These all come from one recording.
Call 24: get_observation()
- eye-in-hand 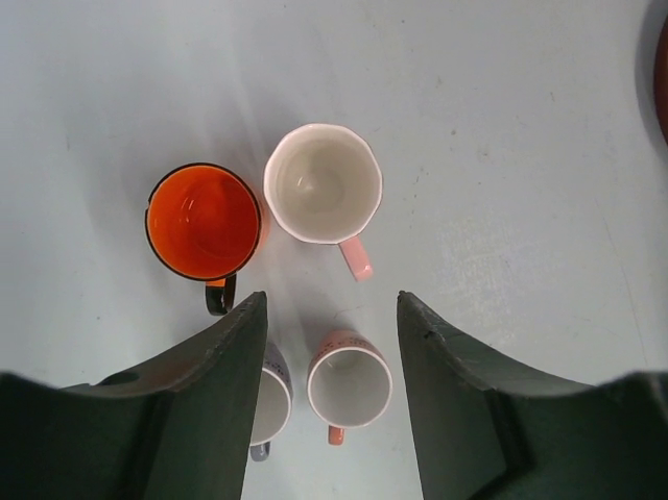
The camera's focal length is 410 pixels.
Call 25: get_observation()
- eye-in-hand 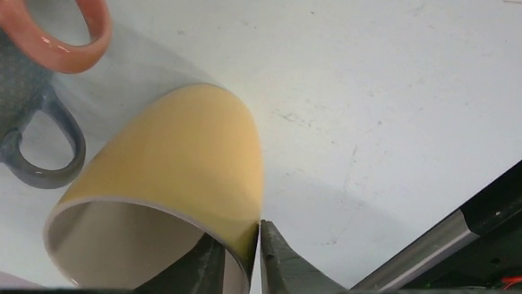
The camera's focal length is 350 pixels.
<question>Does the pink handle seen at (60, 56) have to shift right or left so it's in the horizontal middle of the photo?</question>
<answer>right</answer>
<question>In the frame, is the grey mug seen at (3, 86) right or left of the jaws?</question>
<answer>left</answer>
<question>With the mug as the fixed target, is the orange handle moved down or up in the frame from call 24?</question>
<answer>up</answer>
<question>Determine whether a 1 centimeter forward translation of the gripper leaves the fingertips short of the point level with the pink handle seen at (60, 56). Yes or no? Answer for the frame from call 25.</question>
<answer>yes</answer>
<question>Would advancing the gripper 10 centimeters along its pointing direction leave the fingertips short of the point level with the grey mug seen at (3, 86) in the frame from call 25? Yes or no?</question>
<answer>no</answer>
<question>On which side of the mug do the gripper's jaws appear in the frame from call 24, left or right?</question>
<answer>right</answer>
